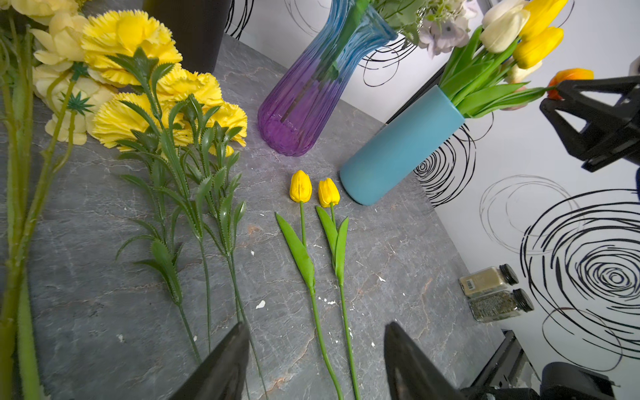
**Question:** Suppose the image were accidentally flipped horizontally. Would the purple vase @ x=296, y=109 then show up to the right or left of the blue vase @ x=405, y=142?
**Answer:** right

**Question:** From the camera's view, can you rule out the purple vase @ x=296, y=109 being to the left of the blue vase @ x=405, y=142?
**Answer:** no

